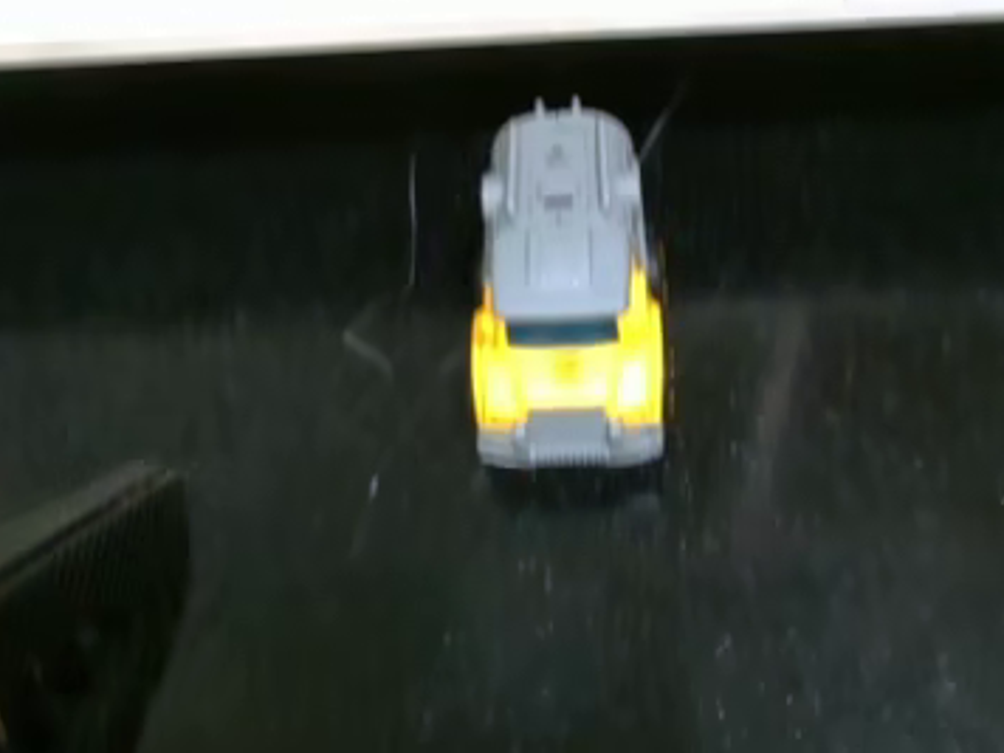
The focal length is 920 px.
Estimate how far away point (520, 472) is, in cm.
29.5
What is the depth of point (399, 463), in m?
0.299
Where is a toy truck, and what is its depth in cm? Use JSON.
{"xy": [568, 334], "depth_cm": 26.2}
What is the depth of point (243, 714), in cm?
25.2
